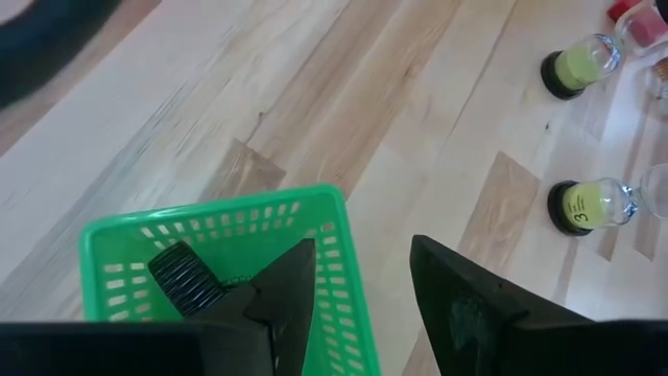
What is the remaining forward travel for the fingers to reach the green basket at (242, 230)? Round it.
Still 8cm.

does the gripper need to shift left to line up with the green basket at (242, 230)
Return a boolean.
True

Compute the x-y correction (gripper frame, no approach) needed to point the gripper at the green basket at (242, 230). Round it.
The gripper should go 6cm left and 3cm down.

